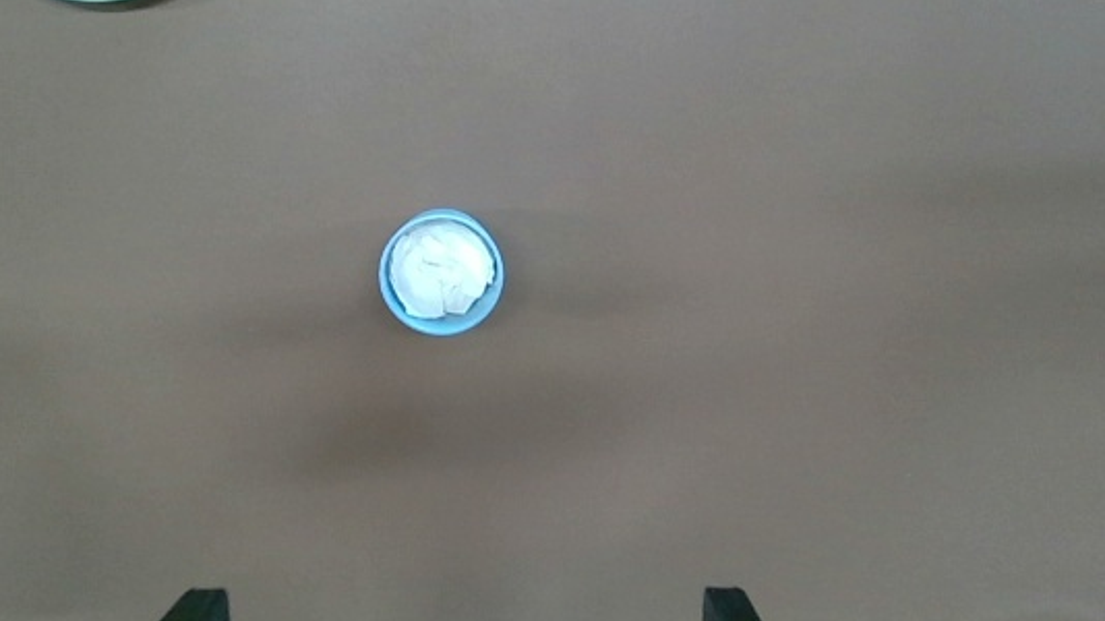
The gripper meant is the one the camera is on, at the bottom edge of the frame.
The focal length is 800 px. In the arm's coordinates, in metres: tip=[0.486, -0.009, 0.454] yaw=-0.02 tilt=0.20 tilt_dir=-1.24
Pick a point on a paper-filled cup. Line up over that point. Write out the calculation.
Paper-filled cup: pixel (445, 270)
Spot straight below the gripper: (462, 238)
Offset right in the image ≈ -0.012 m
Offset up in the image ≈ -0.022 m
Image right, in the arm's axes = (cos(yaw), sin(yaw)) = (cos(-0.02), sin(-0.02)) = (1.000, -0.020)
Image up, in the arm's axes = (-sin(yaw), cos(yaw)) = (0.020, 1.000)
Move = offset right × image right + offset up × image up = -0.012 × (1.000, -0.020) + (-0.022) × (0.020, 1.000) = (-0.012, -0.022) m
Goal = tip + move = (0.486, -0.009) + (-0.012, -0.022) = (0.474, -0.031) m
Distance to move = √((-0.012)² + (-0.022)²) = 0.025 m
Already lined up (within 0.02 m)? 0.025 ≥ 0.02, so no
